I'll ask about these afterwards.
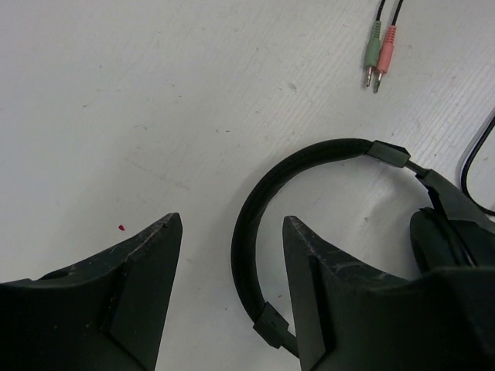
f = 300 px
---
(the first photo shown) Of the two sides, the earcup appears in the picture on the right.
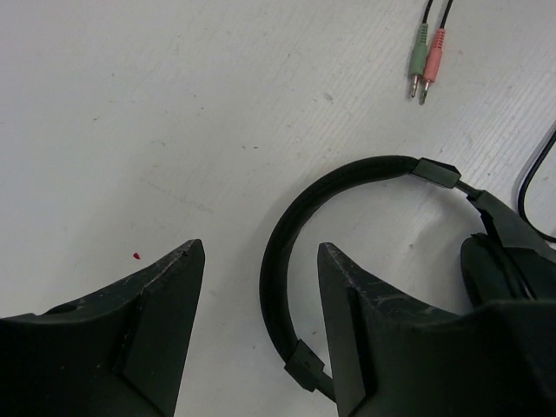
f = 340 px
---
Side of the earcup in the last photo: right.
